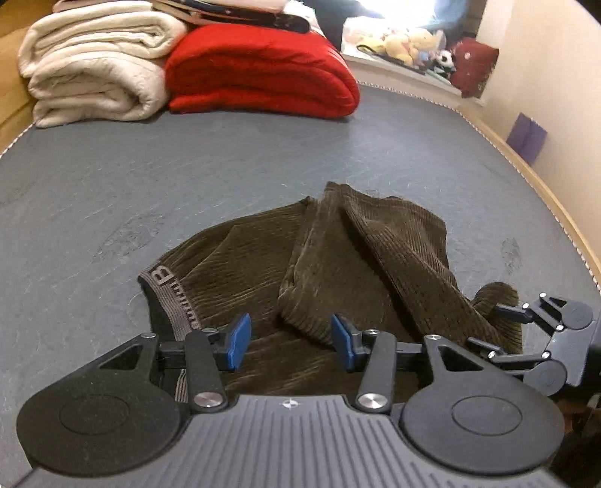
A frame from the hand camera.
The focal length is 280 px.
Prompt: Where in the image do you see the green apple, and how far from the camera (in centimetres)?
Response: I can't find the green apple in this picture.

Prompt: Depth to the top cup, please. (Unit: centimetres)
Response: I can't spot any top cup.

Prompt: Is the point at (456,54) or is the point at (153,226) the farther one from the camera?
Response: The point at (456,54).

